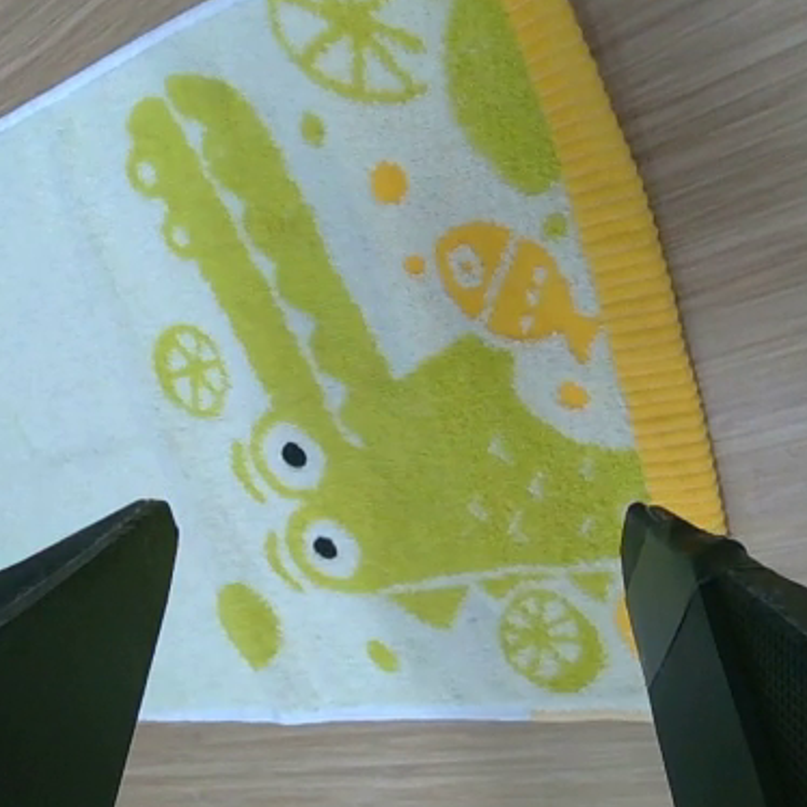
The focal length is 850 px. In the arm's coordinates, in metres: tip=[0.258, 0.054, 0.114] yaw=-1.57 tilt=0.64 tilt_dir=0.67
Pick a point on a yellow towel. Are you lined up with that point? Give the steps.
Yellow towel: pixel (307, 275)
Going straight down, the gripper lands at: (553, 356)
Gap right in the image: about -0.077 m
Gap up in the image: about 0.016 m
Image right, in the arm's axes = (cos(yaw), sin(yaw)) = (cos(-1.57), sin(-1.57)) = (0.001, -1.000)
Image up, in the arm's axes = (-sin(yaw), cos(yaw)) = (1.000, 0.001)
Move = gap right * image right + gap up * image up = -0.077 * (0.001, -1.000) + 0.016 * (1.000, 0.001) = (0.016, 0.077) m
Target = tip + move = (0.258, 0.054) + (0.016, 0.077) = (0.274, 0.131) m
Distance to move = sqrt(0.016^2 + 0.077^2) = 0.079 m
Lined up (within 0.02 m)? 0.079 >= 0.02, so no
